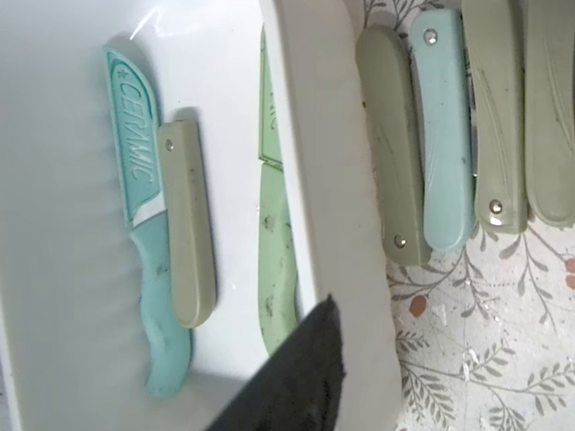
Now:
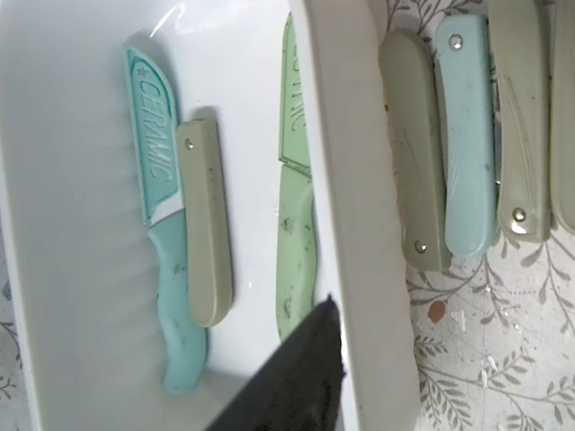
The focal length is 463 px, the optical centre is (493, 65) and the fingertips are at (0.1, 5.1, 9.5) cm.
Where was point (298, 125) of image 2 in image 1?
[275, 123]
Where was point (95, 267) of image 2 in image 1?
[77, 271]
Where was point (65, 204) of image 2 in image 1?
[45, 208]
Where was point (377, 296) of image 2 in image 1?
[357, 292]
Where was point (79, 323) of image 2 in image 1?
[60, 327]
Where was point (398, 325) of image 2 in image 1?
[380, 321]
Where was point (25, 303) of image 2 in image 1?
[3, 307]
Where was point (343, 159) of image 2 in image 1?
[316, 155]
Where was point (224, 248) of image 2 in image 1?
[206, 249]
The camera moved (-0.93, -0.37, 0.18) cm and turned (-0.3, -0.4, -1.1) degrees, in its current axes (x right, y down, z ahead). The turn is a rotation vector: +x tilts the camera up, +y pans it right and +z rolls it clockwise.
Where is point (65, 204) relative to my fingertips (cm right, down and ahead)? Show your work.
In image 1: (45, 208)
Lens distortion: small
With the camera's turn undone = (45, 208) rotated by (0.3, 0.4, 1.1) degrees = (49, 196)
Shift in x = 49 - 65 = -16 px
Pixels from centre = 49 - 493 = -444 px
Depth = (focal length * move right - pixels from centre * move ahead) / shift = (463 * (-0.93) - (-444) * 0.18) / (-16) = (-430.59 - (-79.92)) / (-16) = -350.67 / (-16) = 21.9 cm
Right of the camera: about -20.3 cm
Down from the camera: about 6.2 cm
From the fingertips = (right, down, depth) - fingertips = (-20.3, 6.2, 21.9) - (0.1, 5.1, 9.5) = (-20.4, 1.1, 12.4) cm
Between the fingers? no
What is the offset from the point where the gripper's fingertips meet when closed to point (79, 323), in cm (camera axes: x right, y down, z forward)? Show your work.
In image 1: (60, 327)
Lens distortion: small
With the camera's turn undone = (60, 327) rotated by (0.3, 0.4, 1.1) degrees = (62, 314)
Shift in x = 62 - 79 = -17 px
Pixels from centre = 62 - 493 = -431 px
Depth = (focal length * move right - pixels from centre * move ahead) / shift = (463 * (-0.93) - (-431) * 0.18) / (-17) = (-430.59 - (-77.58)) / (-17) = -353.01 / (-17) = 20.8 cm
Right of the camera: about -18.6 cm
Down from the camera: about 10.9 cm
From the fingertips = (right, down, depth) - fingertips = (-18.6, 10.9, 20.8) - (0.1, 5.1, 9.5) = (-18.7, 5.8, 11.3) cm
Between the fingers? no
